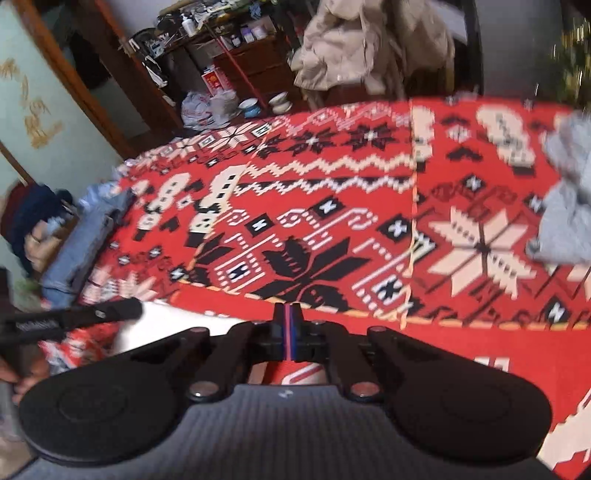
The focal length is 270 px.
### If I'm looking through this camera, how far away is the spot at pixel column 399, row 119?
31.1 cm

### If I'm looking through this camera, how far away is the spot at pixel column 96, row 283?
35.4 cm

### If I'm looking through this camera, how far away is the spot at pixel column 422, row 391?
4.8 cm

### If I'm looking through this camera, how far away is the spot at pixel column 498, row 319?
14.0 cm

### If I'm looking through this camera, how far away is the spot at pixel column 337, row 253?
23.0 cm

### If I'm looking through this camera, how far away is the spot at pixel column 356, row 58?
68.2 cm

